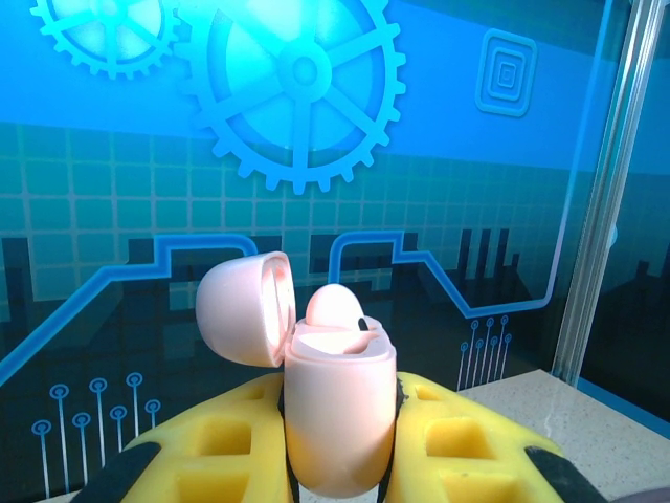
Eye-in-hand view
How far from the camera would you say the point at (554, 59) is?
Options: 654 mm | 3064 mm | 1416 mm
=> 654 mm
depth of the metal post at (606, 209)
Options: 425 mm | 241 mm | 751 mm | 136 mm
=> 751 mm
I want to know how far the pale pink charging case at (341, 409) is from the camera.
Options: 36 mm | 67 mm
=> 67 mm
